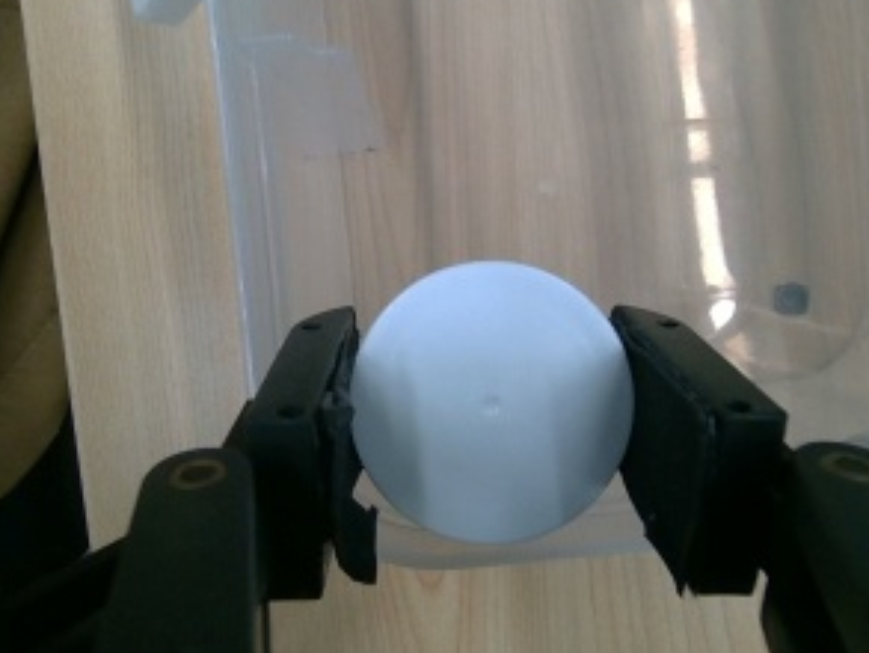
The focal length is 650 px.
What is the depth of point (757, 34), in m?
0.21
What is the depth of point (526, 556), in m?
0.22
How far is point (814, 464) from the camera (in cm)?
6.6
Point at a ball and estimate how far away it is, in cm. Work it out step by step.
Position in the image: (490, 399)
Endpoints: (492, 262), (492, 544)
Apparent size = 544 - 262 = 282 px
Actual size ~ 3.9 cm
Depth = focal length * actual size / apparent size = 650 * 3.9 / 282 = 9.0 cm
